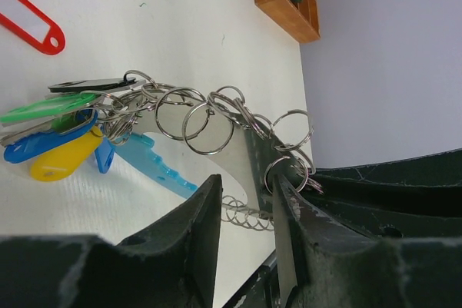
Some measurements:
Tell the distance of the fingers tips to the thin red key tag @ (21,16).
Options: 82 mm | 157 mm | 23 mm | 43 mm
157 mm

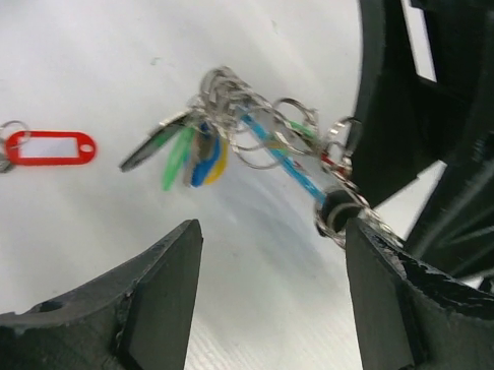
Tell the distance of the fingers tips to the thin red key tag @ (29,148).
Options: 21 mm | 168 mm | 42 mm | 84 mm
168 mm

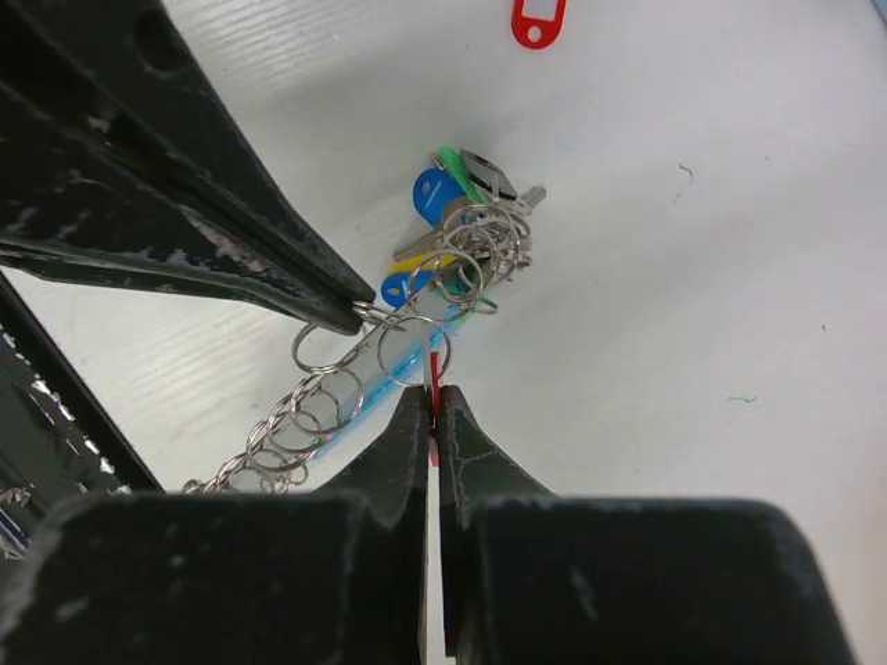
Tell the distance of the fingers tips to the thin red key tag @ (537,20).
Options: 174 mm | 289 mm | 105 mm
174 mm

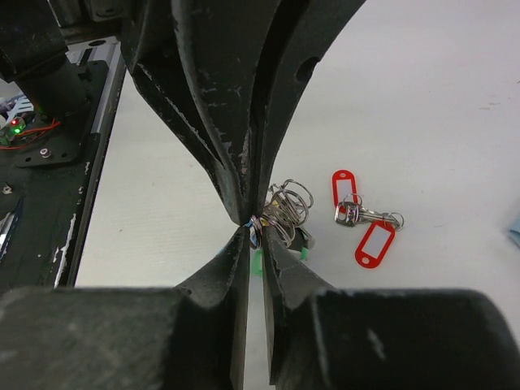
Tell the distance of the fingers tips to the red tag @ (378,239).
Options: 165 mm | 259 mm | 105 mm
165 mm

